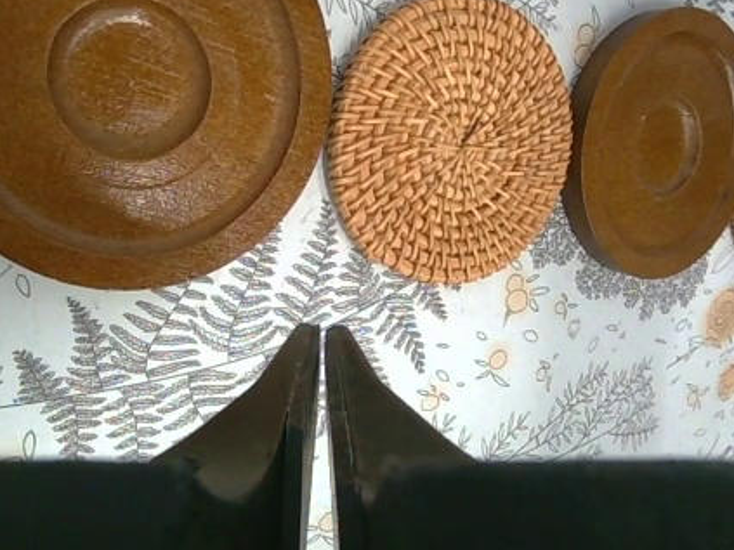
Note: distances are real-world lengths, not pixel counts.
Point (x=72, y=33) is how far from point (x=33, y=155)?
=> 1.2 inches
For this image, determine the depth of point (x=254, y=87).
=> 7.2 inches
What's the extra depth of point (x=172, y=432) beyond point (x=33, y=155)?
=> 1.7 inches
Where along the depth axis is point (x=72, y=33), counting from the camera?
=> 6.2 inches
Point (x=656, y=297): how much farther than point (x=542, y=91)?
=> 2.8 inches
What distance is there between point (x=542, y=91) and point (x=254, y=87)?
=> 4.3 inches
